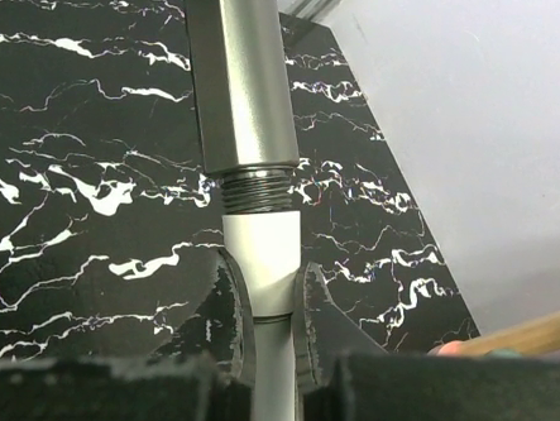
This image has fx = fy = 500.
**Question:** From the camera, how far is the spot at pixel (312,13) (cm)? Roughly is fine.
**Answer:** 68 cm

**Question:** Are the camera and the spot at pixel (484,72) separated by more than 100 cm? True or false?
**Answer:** False

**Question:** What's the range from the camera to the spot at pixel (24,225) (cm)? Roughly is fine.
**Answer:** 29 cm

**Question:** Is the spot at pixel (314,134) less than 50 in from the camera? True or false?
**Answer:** True

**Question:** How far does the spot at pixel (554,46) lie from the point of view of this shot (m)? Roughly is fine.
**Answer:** 0.51 m

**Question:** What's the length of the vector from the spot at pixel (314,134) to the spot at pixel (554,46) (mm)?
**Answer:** 267 mm

